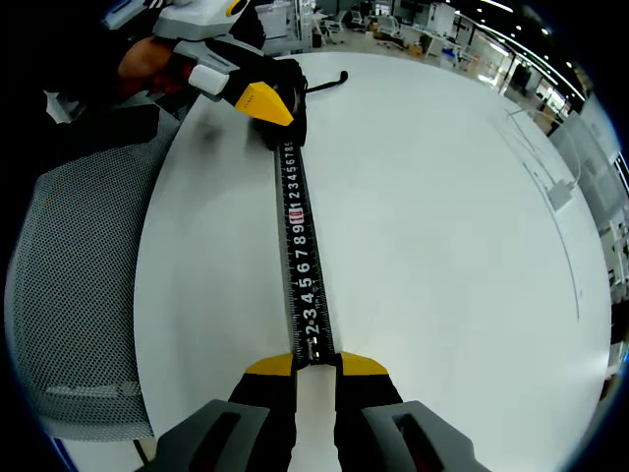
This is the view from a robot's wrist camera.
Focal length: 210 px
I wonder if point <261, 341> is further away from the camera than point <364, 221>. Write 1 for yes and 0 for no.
0
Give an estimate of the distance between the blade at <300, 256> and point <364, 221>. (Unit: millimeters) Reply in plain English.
roughly 62 mm
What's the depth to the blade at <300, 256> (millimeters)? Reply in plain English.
133 mm.
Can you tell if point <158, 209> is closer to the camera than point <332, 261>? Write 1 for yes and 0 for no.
0
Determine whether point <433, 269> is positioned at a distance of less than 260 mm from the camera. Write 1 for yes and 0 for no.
1
